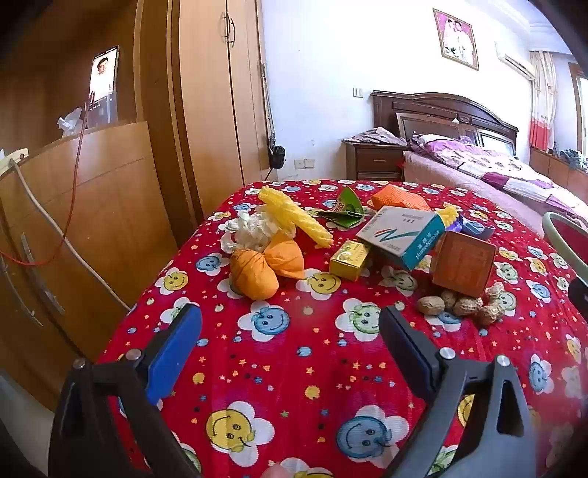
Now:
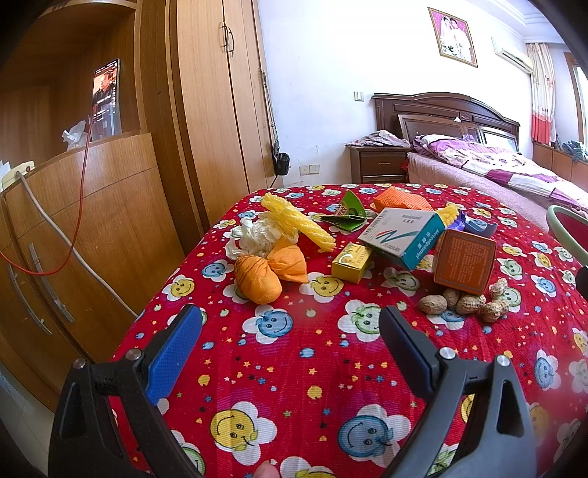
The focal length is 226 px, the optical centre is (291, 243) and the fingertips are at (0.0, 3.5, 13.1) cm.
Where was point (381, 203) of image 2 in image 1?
[379, 201]
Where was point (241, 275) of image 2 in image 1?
[236, 270]
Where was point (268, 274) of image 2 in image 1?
[265, 269]
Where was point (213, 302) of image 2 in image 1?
[208, 297]
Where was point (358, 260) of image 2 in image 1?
[356, 258]
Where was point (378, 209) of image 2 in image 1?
[376, 206]
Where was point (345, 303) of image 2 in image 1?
[343, 302]
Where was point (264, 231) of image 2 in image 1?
[260, 225]
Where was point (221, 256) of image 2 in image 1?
[216, 249]
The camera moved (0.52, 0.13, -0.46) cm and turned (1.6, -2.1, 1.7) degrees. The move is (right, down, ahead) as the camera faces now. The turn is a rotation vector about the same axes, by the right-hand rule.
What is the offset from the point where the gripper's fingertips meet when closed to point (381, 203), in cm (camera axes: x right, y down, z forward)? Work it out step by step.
Same point in image 1: (379, 201)
Lens distortion: small
Corrected for the turn = (379, 201) rotated by (-1.6, 2.1, -1.7) degrees = (387, 204)
Disparity in x = 387 - 381 = 6 px, too small to triangulate
Depth ~ 29.5 cm
Right of the camera ~ 12.6 cm
Down from the camera ~ -5.5 cm
Offset = (right, down, depth) - fingertips = (12.6, -5.5, 29.5) - (0.0, 3.5, 13.1) = (12.6, -9.0, 16.4) cm
Would closing now pinch that exact spot? no
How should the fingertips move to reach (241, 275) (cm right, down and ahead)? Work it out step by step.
Same point in image 1: (236, 270)
Lens distortion: small
Corrected for the turn = (236, 270) rotated by (-1.6, 2.1, -1.7) degrees = (245, 278)
Disparity in x = 245 - 241 = 4 px, too small to triangulate
Depth ~ 19.0 cm
Right of the camera = (x - centre x) * depth / focal length = (241 - 291) * 19.0 / 226 = -4.2 cm
Down from the camera = (y - centre y) * depth / focal length = (275 - 243) * 19.0 / 226 = 2.7 cm
Offset = (right, down, depth) - fingertips = (-4.2, 2.7, 19.0) - (0.0, 3.5, 13.1) = (-4.2, -0.8, 5.9) cm
Would closing now pinch that exact spot? no
